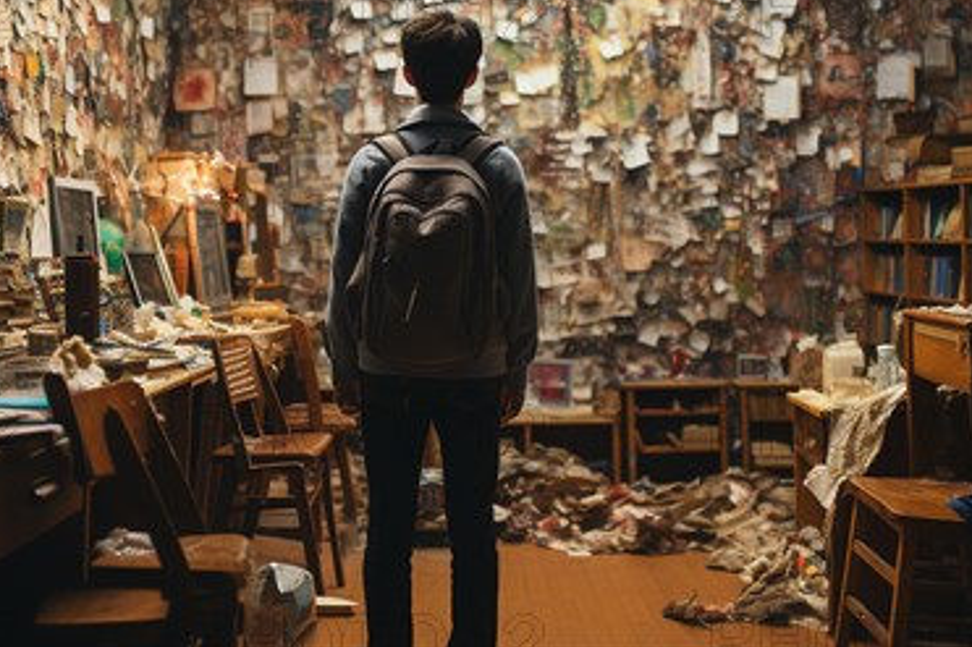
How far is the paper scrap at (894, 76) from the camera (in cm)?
562.5
